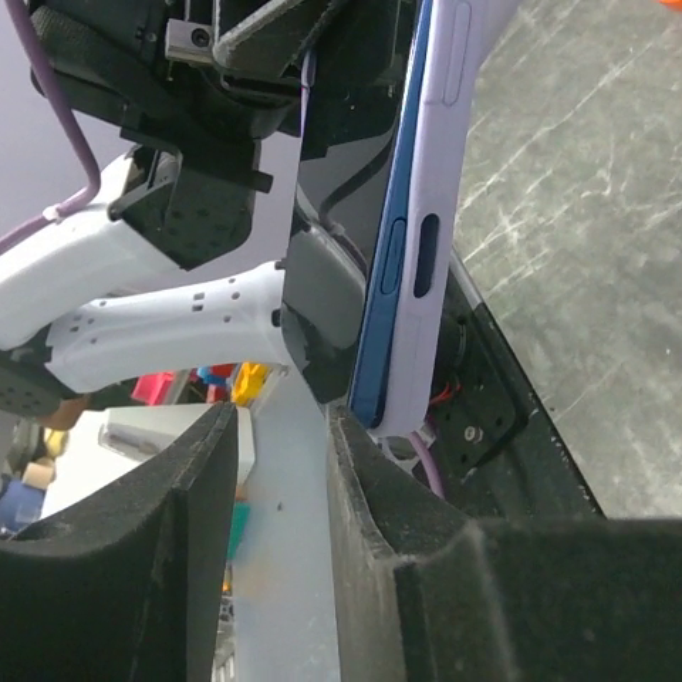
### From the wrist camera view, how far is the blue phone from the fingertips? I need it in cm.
It measures 2.5 cm.

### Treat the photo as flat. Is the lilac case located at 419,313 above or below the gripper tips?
In the photo, the lilac case located at 419,313 is above the gripper tips.

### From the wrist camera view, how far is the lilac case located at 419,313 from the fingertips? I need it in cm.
It measures 4.1 cm.

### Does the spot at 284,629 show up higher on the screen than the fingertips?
No.

